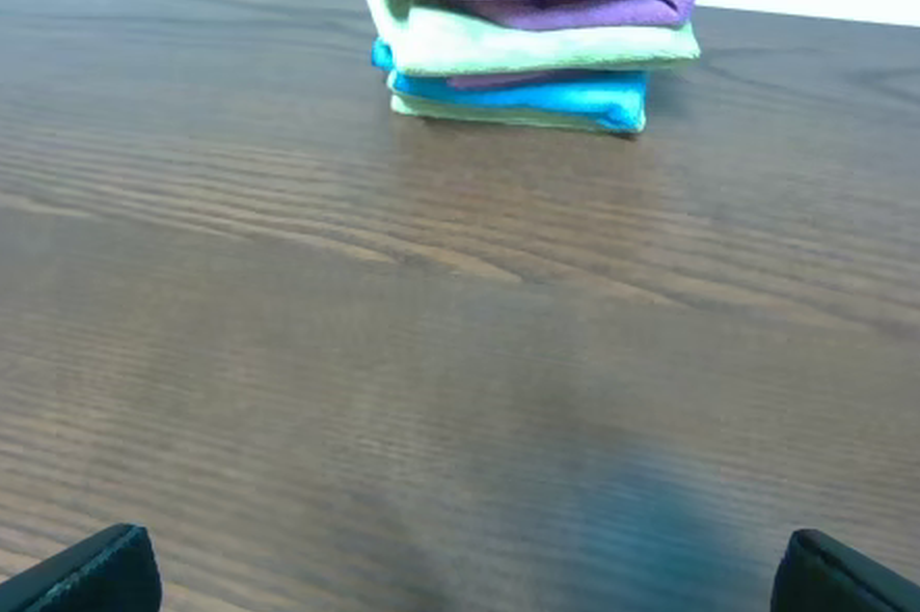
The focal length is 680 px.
<question>What would it take, sideways and vertically, for the arm to point at the cloth at (447,44)?</question>
<answer>7 mm to the left; 50 mm up.</answer>
<question>Would moving the gripper 200 mm in its pointing direction leave it still before the cloth at (447,44)?</question>
<answer>Yep.</answer>
